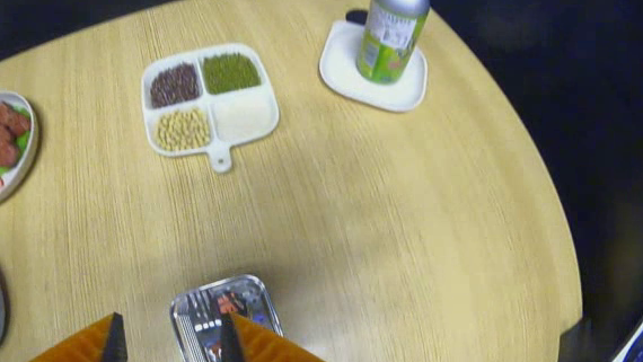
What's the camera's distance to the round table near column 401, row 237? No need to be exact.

15 in

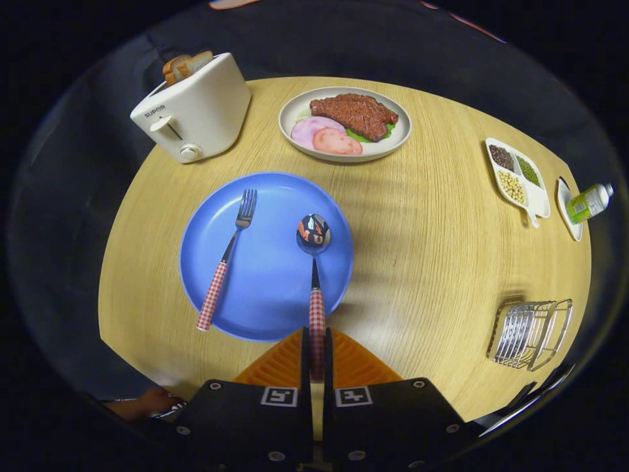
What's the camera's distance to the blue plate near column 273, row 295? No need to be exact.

9 in

